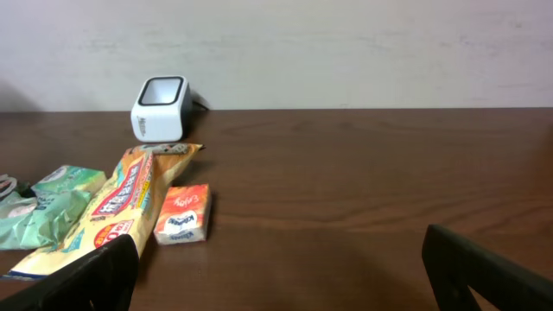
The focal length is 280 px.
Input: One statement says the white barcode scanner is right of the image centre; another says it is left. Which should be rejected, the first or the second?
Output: the first
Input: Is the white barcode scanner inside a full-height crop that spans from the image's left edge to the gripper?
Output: yes
